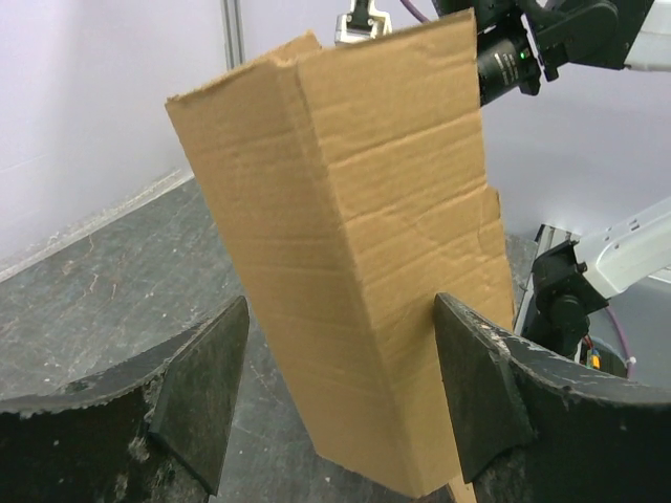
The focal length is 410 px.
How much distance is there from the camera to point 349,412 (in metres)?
0.178

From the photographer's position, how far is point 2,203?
23.39 inches

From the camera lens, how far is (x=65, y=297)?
23.50 inches

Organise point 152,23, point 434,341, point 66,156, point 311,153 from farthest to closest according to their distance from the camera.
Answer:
point 152,23, point 66,156, point 434,341, point 311,153

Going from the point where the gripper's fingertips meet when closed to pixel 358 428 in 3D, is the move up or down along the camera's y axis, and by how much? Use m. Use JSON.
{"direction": "down", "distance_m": 0.059}

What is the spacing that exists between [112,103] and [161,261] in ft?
0.962

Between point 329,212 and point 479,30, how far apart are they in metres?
0.302

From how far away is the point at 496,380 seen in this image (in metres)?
0.086

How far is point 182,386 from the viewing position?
88 millimetres

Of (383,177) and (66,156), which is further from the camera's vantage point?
(66,156)

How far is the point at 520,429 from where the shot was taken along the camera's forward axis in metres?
0.074

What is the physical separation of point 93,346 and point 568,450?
599 mm

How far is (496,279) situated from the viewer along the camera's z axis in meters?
0.170

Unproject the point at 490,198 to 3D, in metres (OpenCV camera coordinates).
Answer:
(0.057, -0.020, 0.157)

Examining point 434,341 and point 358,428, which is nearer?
point 434,341

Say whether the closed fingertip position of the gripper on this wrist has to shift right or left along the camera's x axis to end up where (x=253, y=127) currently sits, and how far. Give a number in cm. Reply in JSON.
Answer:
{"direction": "left", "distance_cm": 2.5}

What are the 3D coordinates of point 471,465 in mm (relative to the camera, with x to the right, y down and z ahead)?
(34, 56, 105)

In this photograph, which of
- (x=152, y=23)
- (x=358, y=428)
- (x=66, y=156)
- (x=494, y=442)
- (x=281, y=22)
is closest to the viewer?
(x=494, y=442)

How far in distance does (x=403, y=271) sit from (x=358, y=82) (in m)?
0.063

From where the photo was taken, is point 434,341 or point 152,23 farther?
point 152,23

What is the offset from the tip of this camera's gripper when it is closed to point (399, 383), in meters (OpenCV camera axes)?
(0.024, 0.030, 0.004)

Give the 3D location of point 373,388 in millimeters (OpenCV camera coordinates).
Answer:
(12, 53, 157)

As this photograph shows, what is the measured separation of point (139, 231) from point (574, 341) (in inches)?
27.76

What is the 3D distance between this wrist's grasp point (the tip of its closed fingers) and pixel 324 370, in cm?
3.9

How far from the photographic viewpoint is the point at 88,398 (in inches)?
2.54

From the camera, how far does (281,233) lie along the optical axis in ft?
0.472

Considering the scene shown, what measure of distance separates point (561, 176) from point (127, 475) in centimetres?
82.3
